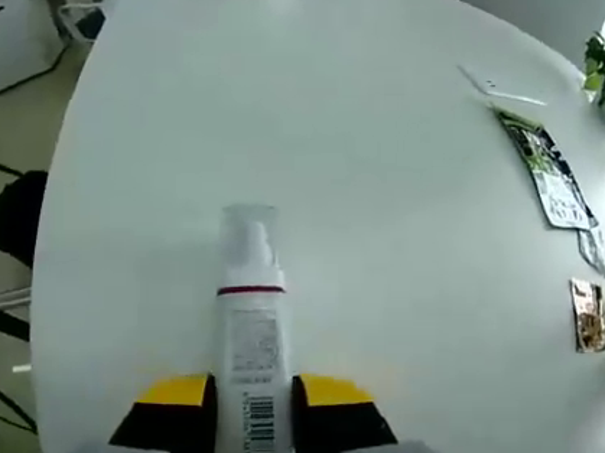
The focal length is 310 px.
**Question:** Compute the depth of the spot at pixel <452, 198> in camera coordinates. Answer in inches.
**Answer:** Its depth is about 7.8 inches.

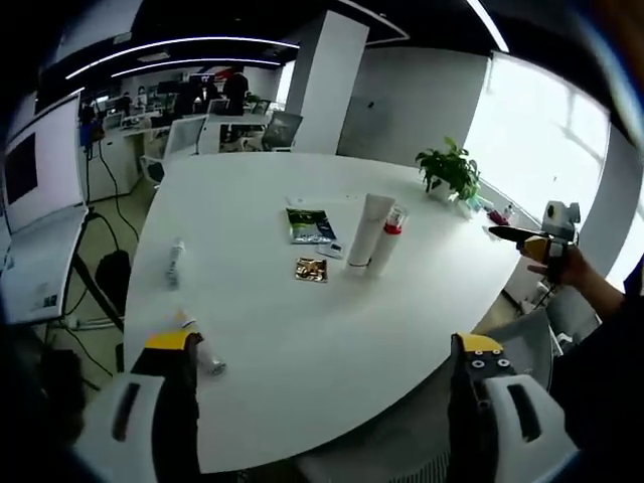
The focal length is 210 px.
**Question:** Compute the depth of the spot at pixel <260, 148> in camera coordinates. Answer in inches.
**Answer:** Its depth is about 83.7 inches.

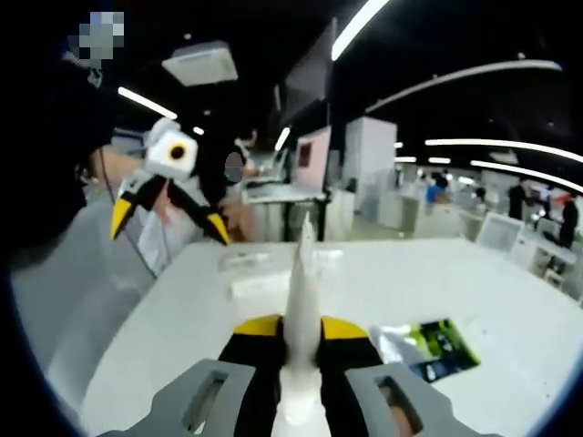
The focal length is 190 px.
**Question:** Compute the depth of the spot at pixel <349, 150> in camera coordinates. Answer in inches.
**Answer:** Its depth is about 171.8 inches.

